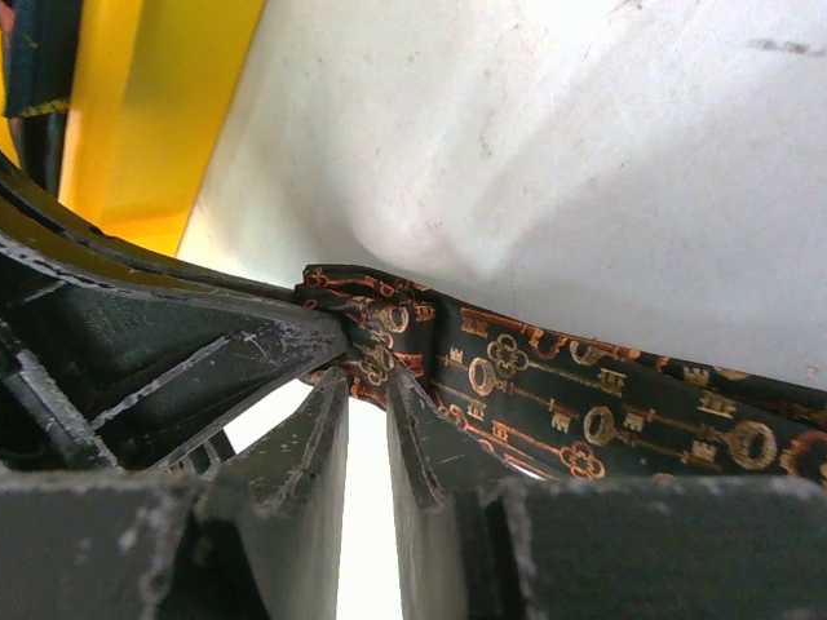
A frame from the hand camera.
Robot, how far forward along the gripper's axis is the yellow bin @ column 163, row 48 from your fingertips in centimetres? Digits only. 9.9
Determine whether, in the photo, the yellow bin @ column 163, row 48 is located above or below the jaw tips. above
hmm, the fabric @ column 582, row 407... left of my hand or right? right
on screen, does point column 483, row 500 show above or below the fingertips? below
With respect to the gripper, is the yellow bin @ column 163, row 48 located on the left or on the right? left
